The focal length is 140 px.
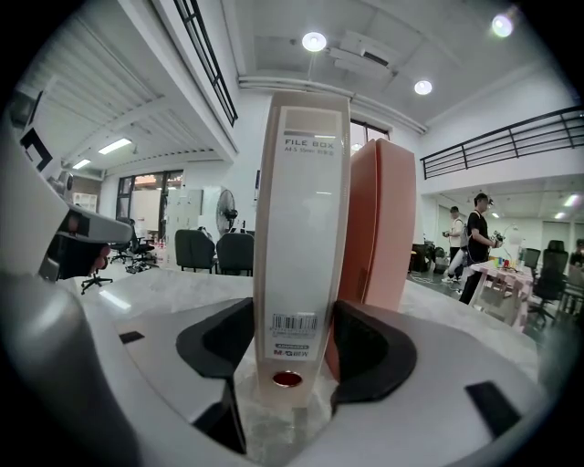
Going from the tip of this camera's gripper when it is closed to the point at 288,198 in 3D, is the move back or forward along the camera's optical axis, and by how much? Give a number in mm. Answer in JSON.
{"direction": "back", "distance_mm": 29}

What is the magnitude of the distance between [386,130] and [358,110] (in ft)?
4.481

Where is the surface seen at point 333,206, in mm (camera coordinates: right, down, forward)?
(23, -15, 79)

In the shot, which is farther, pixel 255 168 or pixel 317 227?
pixel 255 168

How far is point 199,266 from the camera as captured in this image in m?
1.257

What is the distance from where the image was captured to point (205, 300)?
0.308 m

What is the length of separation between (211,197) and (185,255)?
6.267 ft

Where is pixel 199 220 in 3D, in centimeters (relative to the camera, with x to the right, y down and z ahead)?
(-205.9, -24.0, 262.8)

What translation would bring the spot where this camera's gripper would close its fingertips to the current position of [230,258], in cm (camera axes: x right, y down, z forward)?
(-65.1, 22.6, 121.6)

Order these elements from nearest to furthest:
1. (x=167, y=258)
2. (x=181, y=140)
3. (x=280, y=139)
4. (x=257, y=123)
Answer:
1. (x=280, y=139)
2. (x=181, y=140)
3. (x=167, y=258)
4. (x=257, y=123)

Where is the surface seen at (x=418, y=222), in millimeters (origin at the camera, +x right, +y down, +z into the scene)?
(4128, -310, 3676)

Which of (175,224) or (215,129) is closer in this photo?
(215,129)

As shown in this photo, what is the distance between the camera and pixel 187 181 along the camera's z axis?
2829mm

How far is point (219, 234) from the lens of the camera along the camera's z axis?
2.707m

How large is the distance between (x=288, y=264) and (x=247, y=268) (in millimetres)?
1479

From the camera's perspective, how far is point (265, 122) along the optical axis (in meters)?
3.009

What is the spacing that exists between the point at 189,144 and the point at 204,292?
366.9 cm

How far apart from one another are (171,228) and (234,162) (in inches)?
84.14

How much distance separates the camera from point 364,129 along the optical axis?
11.786 ft

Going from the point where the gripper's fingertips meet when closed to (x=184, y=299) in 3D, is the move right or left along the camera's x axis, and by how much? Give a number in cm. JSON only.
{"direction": "left", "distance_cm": 28.6}

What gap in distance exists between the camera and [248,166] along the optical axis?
302.3 cm

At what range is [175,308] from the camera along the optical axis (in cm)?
24.2

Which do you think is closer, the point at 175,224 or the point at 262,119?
the point at 175,224

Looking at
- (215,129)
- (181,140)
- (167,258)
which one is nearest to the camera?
(215,129)

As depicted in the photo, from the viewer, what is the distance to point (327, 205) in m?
0.079

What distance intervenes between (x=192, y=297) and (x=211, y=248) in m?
1.147

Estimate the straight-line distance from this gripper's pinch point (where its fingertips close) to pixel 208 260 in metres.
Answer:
1.494
